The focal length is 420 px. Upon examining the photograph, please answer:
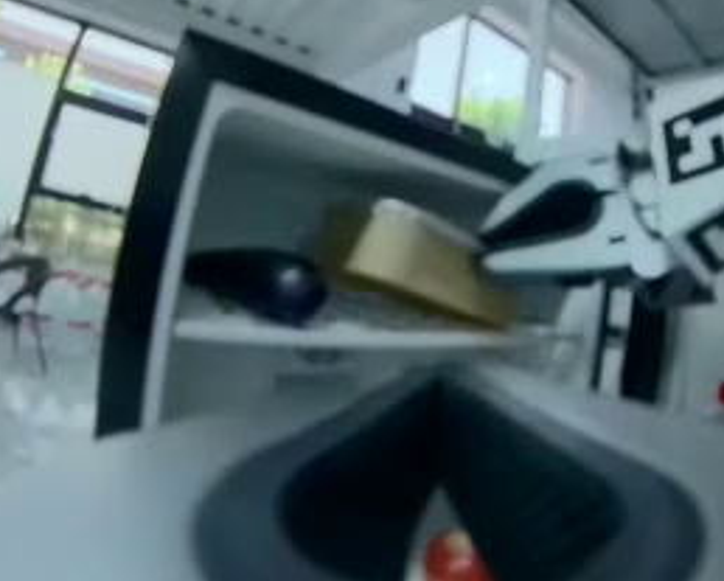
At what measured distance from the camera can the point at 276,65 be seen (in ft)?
0.658

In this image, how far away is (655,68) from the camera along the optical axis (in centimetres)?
100.9

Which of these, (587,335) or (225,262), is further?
(587,335)

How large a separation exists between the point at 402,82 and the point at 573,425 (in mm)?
4705

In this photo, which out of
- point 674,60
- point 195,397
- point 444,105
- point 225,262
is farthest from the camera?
point 444,105

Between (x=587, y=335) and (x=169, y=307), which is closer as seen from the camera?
(x=169, y=307)

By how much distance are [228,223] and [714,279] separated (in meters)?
0.387

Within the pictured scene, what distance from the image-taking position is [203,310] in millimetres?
251

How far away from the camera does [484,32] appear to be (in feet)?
12.707

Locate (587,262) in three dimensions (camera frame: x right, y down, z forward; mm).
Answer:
(132, -11, 230)

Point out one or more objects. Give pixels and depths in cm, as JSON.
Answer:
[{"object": "container", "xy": [413, 262], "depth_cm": 25.4}, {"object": "fridge", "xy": [161, 256], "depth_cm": 19.7}]

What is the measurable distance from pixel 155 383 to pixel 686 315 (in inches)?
16.30

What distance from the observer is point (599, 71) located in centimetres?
382.4

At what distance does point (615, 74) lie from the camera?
373.5cm

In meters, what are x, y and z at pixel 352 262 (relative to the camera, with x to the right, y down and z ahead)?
(-0.006, -0.017, 0.264)

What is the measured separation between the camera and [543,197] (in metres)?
0.265

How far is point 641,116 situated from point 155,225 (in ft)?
4.720

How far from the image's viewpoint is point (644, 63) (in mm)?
998
